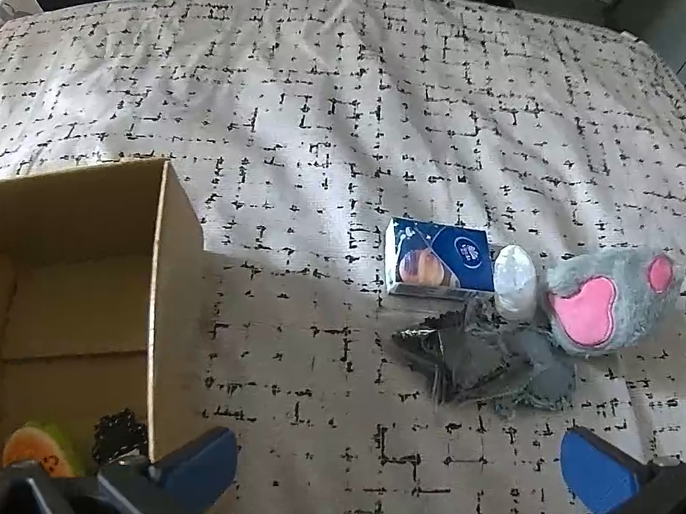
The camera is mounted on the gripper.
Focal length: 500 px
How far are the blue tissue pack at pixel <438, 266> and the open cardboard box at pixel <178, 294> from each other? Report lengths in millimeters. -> That's roughly 165 mm.
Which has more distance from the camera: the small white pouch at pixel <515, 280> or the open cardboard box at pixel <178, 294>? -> Probably the small white pouch.
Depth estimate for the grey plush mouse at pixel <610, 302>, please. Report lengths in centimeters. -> About 28.6 cm from the camera.
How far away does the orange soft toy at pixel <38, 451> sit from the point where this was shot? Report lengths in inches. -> Roughly 8.3 in.
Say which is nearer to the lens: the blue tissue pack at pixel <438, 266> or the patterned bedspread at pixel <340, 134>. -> Closer: the blue tissue pack
